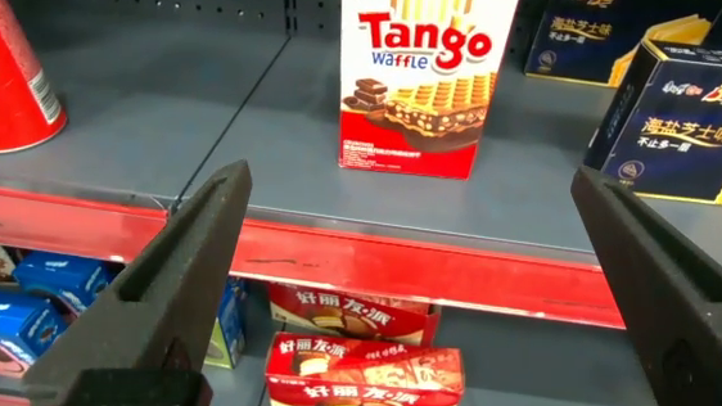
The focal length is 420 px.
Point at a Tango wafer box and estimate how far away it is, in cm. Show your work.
Location: (428, 8)
Endpoints: (342, 58), (496, 72)
Size in pixels = √((496 - 342)² + (72 - 58)²) = 155 px
Physical size ≈ 9.3 cm
Depth = focal length × physical size / size in pixels = 420 × 9.3 / 155 = 25.2 cm
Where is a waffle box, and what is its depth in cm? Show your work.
Location: (330, 374)
Endpoints: (266, 369), (462, 379)
Size in pixels = √((462 - 266)² + (379 - 369)²) = 196 px
Physical size ≈ 23.1 cm
Depth = focal length × physical size / size in pixels = 420 × 23.1 / 196 = 49.5 cm
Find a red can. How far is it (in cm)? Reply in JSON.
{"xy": [19, 111], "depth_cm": 28.7}
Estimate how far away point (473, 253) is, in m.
0.258
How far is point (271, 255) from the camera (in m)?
0.269
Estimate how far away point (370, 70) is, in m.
0.256
